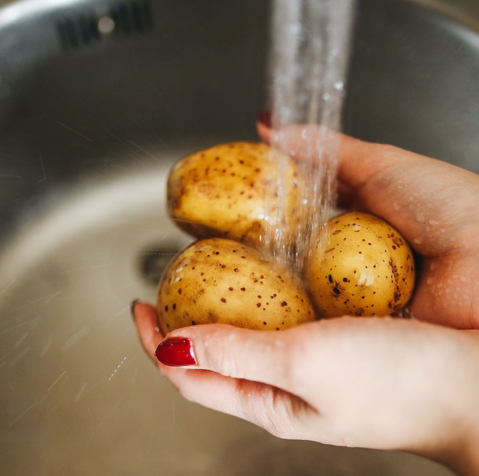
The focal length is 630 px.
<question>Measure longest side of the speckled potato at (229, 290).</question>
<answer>6.8 cm</answer>
